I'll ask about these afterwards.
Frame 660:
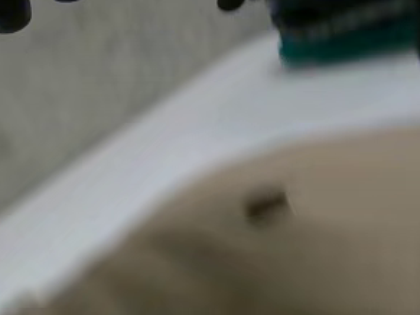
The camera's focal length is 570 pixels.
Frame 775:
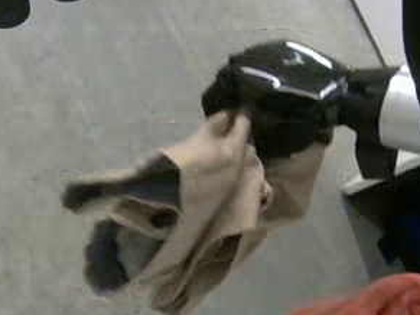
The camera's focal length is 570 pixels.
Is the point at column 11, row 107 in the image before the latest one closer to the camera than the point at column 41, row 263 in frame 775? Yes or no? Yes.
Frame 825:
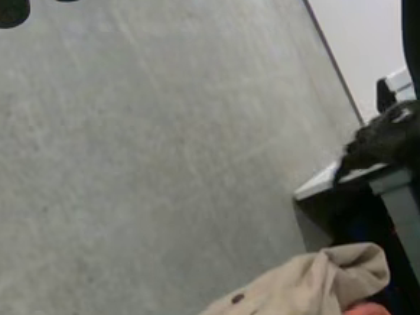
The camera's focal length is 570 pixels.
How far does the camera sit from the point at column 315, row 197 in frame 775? 157.4 cm.
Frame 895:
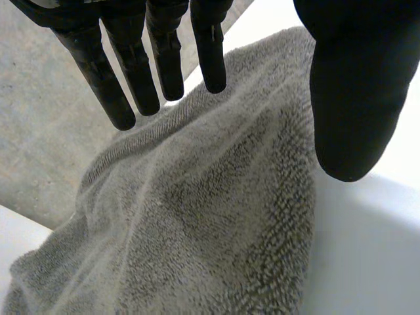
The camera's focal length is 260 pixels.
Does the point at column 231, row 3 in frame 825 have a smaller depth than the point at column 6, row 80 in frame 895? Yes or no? No.
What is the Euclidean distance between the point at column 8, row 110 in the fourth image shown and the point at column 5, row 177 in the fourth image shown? 10.9 cm.
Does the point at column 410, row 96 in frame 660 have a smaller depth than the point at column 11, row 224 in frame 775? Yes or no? Yes.
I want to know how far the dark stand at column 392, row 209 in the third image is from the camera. 163.6 cm.
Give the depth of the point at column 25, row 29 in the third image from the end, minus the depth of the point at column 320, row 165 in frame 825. -107.9 cm.
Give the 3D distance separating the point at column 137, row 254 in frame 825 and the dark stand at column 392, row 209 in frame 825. 86.9 cm.
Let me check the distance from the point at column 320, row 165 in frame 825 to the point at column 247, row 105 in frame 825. 46.3 cm.
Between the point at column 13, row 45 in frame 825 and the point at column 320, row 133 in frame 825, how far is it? 140.0 cm.
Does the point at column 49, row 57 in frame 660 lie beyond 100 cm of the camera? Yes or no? No.
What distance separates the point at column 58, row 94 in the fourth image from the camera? 43.4 cm.
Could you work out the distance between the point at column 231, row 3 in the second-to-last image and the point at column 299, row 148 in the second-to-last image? 53.5 cm.
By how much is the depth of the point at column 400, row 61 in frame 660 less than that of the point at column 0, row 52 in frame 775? 40.1 cm.
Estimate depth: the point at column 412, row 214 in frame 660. 29.4 cm.
